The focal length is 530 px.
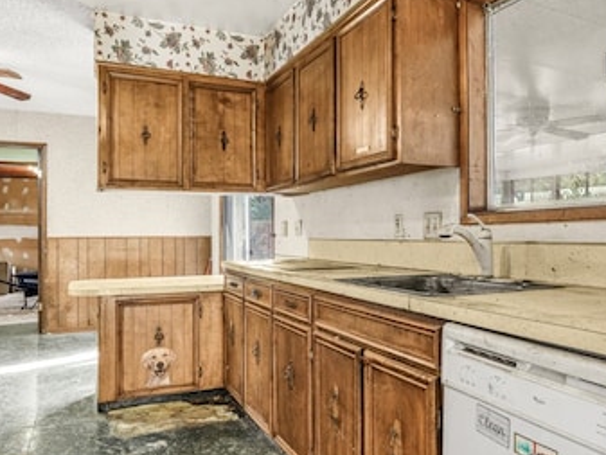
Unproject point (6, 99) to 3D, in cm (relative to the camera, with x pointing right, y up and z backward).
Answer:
(-294, 128, -547)

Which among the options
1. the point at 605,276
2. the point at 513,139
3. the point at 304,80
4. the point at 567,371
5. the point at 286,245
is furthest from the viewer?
the point at 286,245

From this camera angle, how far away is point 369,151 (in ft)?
7.65

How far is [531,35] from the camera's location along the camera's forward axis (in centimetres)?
209

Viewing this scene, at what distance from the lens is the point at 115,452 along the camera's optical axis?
2722 mm

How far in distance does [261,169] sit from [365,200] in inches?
41.0

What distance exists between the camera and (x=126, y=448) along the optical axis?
276cm

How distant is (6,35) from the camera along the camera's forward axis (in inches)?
150

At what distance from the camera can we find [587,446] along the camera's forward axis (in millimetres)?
953

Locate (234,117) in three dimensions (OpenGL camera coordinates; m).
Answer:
(-0.47, 0.77, -3.73)

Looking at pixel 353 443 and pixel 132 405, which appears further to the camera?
pixel 132 405

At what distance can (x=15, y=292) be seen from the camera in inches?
375

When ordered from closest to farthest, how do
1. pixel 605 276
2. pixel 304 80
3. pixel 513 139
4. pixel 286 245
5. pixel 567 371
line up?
pixel 567 371 < pixel 605 276 < pixel 513 139 < pixel 304 80 < pixel 286 245

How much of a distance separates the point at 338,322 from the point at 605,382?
3.63 ft

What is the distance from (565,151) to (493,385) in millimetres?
1134

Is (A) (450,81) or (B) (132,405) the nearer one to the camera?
(A) (450,81)

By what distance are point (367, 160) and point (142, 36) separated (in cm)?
203

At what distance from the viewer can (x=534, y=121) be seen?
81.6 inches

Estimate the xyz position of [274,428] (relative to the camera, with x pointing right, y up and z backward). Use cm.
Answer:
(-13, -98, -258)

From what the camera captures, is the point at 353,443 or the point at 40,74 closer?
the point at 353,443

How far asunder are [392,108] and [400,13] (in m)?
0.40

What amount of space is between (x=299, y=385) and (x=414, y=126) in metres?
1.22

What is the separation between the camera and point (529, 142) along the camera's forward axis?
6.85 ft
